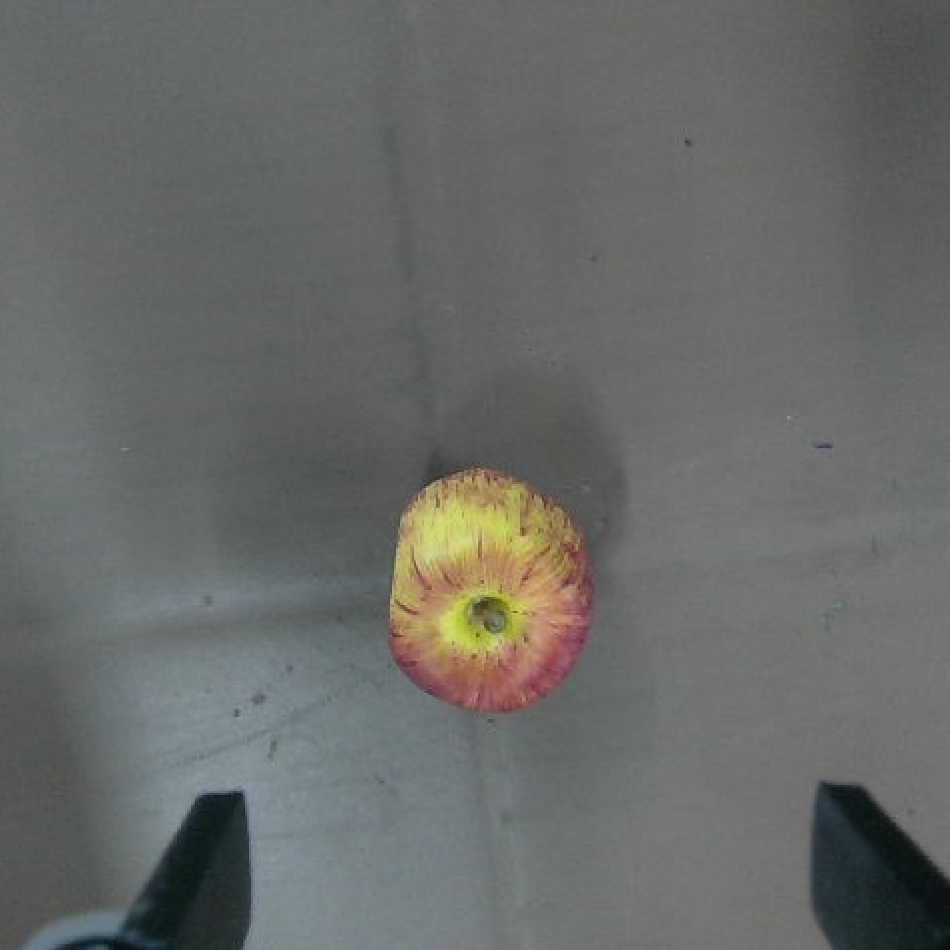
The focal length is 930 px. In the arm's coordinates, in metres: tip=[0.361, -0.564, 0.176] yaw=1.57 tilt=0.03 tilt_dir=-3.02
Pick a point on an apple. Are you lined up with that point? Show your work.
Apple: pixel (494, 576)
Going straight down, the gripper lands at: (501, 647)
Offset right in the picture ≈ -0.001 m
Offset up in the picture ≈ 0.022 m
Picture right, in the arm's axes = (cos(yaw), sin(yaw)) = (cos(1.57), sin(1.57)) = (0.001, 1.000)
Picture up, in the arm's axes = (-sin(yaw), cos(yaw)) = (-1.000, 0.001)
Move = offset right · picture right + offset up · picture up = -0.001 · (0.001, 1.000) + 0.022 · (-1.000, 0.001) = (-0.022, -0.001) m
Target = tip + move = (0.361, -0.564) + (-0.022, -0.001) = (0.339, -0.565) m
Length of the move = √((-0.022)² + (-0.001)²) = 0.022 m
Lined up (within 0.02 m)? 0.022 ≥ 0.02, so no
